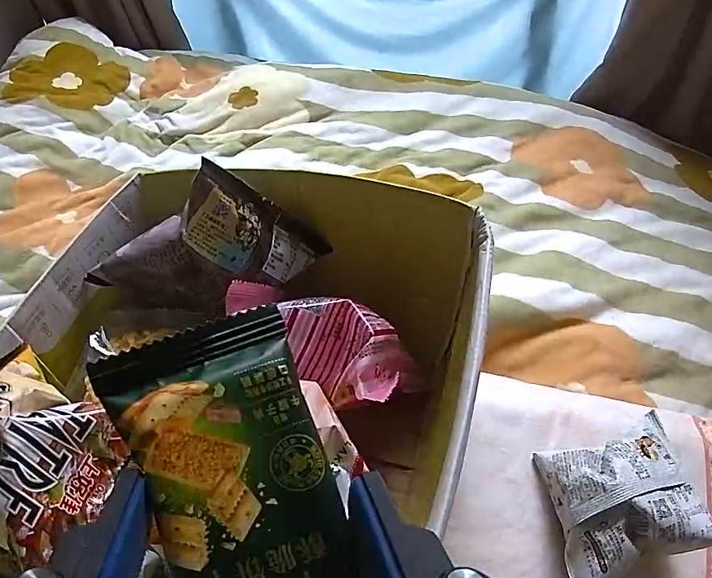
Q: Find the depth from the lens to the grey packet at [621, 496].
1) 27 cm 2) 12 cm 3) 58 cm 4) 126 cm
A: 1
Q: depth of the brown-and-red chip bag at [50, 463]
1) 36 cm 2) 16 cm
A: 2
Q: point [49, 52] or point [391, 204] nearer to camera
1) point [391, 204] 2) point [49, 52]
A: 1
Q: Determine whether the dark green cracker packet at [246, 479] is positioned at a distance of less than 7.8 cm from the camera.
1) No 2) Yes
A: 1
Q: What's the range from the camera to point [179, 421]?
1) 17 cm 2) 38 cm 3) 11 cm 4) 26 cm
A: 3
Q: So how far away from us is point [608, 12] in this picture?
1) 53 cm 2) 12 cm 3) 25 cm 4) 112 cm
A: 4
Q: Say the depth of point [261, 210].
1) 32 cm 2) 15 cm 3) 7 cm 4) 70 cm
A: 1
